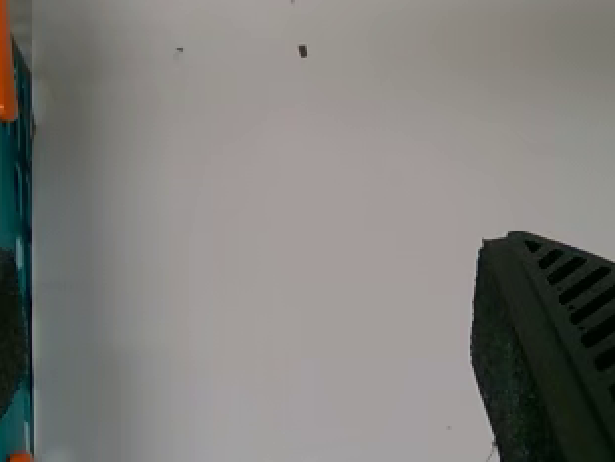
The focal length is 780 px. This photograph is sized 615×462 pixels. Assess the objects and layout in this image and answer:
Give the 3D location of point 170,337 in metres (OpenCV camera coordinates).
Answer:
(-0.059, 0.045, 0.336)

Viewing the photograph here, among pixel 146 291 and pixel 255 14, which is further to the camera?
pixel 255 14

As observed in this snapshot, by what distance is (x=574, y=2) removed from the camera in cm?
37.3

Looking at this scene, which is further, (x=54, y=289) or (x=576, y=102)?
(x=576, y=102)

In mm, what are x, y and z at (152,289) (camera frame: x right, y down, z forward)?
(-68, 25, 340)

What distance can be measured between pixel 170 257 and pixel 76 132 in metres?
0.07

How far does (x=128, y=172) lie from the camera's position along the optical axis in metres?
0.35

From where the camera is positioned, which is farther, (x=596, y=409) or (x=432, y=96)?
(x=432, y=96)

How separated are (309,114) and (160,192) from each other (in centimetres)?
7.7

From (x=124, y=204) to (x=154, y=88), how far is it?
57mm

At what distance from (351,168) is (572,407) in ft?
0.89

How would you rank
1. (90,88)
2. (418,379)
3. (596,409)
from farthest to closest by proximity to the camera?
(90,88) → (418,379) → (596,409)

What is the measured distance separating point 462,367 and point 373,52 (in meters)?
0.15

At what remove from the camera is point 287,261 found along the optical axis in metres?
0.34

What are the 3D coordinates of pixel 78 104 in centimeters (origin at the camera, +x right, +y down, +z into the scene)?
(-10.7, -5.9, 35.7)

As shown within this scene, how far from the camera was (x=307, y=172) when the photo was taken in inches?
13.87

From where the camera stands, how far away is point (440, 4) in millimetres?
372

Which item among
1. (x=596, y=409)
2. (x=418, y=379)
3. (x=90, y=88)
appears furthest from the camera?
(x=90, y=88)

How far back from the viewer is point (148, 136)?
13.96 inches

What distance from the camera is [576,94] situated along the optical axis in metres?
0.36

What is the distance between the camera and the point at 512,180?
35.3 cm

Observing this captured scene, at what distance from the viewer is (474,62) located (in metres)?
0.37

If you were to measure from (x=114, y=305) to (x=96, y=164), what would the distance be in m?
0.07
